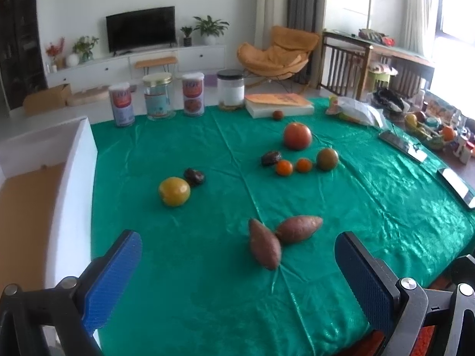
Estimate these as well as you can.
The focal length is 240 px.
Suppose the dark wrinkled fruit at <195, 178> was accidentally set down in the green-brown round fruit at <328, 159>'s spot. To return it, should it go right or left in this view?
left

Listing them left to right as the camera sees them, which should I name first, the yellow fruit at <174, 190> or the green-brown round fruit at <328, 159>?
the yellow fruit

